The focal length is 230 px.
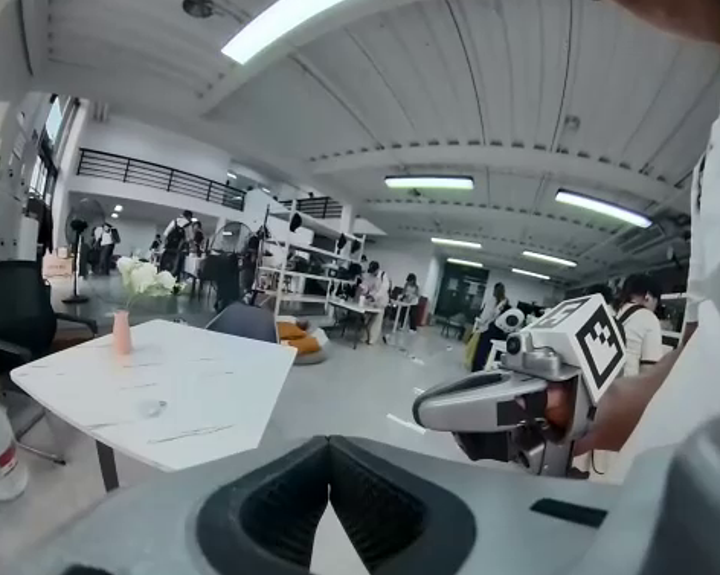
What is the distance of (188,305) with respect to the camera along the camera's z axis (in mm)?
2949

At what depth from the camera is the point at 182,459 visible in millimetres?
239

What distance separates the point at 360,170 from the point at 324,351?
297.7 cm

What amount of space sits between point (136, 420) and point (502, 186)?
429.9cm

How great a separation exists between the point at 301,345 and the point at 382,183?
321.5 cm

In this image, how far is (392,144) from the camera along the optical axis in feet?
9.375

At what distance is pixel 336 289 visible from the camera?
173.22 inches

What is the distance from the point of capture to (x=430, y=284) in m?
5.436

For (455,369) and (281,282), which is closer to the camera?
(281,282)

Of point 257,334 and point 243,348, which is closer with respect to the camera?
point 243,348

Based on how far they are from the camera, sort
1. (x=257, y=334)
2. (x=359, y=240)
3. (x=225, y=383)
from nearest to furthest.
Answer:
1. (x=225, y=383)
2. (x=257, y=334)
3. (x=359, y=240)

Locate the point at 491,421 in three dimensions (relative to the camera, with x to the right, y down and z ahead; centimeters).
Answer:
(10.7, 10.0, 15.3)

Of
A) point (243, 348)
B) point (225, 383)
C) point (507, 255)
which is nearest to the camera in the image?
point (225, 383)

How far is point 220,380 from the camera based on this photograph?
0.517m

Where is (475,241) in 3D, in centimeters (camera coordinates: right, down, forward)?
(275.0, -113.0, 538.7)

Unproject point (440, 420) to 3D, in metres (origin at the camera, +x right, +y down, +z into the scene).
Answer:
(0.066, 0.102, 0.161)

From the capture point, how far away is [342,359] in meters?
3.049

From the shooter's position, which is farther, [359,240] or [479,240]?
[479,240]

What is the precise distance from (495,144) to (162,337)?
132.28 inches

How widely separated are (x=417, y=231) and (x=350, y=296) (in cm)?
262.9

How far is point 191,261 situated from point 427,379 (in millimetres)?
4110

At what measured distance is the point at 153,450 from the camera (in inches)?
8.96

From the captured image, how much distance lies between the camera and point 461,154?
2581 millimetres
